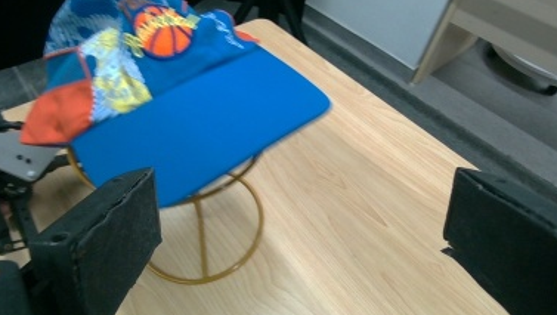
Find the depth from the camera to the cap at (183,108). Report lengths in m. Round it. 0.17 m, roughly.
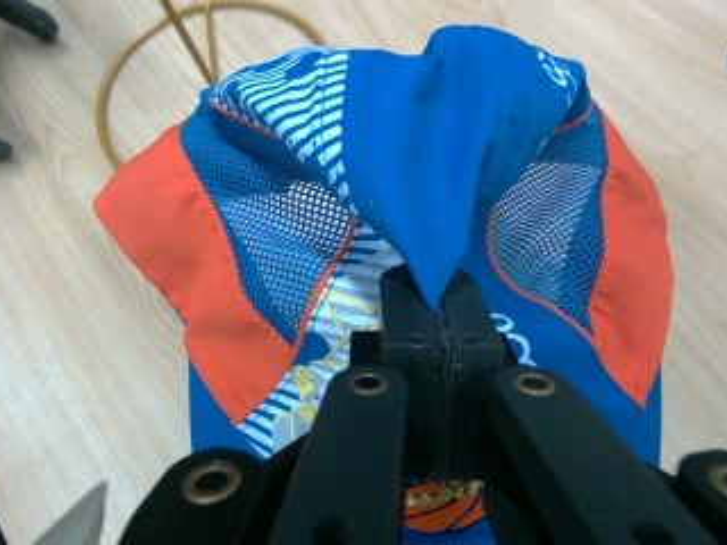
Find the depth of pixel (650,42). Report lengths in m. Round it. 0.32 m, roughly.
